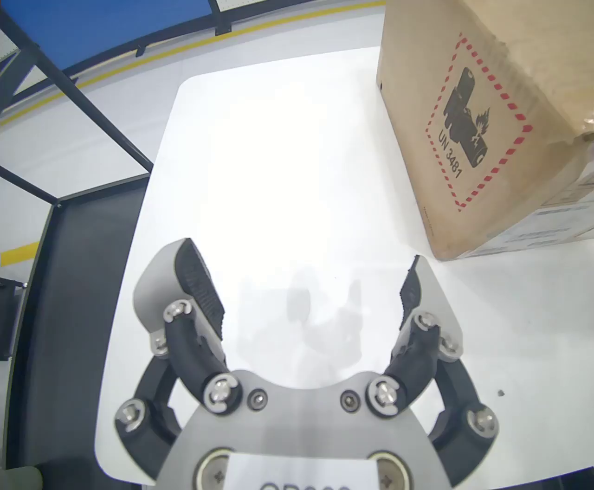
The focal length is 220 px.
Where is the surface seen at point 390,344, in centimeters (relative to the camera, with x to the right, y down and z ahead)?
(8.3, 9.3, 20.4)

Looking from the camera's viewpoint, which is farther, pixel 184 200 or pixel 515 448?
pixel 184 200

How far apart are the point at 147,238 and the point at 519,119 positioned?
1.208 feet

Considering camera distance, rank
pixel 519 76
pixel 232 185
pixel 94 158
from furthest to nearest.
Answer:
pixel 94 158
pixel 232 185
pixel 519 76

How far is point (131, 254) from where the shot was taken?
27.9 cm

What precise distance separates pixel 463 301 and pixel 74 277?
0.754 metres

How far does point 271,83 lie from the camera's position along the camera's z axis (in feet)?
1.198

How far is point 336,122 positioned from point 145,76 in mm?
1969

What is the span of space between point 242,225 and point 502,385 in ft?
0.991

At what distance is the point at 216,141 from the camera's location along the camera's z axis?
0.333 meters

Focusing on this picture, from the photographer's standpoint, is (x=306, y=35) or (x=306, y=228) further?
(x=306, y=35)

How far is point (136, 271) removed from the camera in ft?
0.882

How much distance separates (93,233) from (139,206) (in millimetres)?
136

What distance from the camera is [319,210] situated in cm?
26.8

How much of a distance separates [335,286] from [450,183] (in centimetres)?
14.0

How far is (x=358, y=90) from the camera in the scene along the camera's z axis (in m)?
0.334

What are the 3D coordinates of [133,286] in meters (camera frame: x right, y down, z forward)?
(-0.206, 0.051, 0.263)

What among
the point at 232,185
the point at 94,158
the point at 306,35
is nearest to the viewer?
the point at 232,185

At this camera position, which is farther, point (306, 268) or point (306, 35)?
point (306, 35)

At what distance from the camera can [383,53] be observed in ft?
0.930

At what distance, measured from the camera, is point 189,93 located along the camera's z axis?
15.17 inches

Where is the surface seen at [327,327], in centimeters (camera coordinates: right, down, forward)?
(2.5, 8.1, 21.7)

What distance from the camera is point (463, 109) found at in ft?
0.489
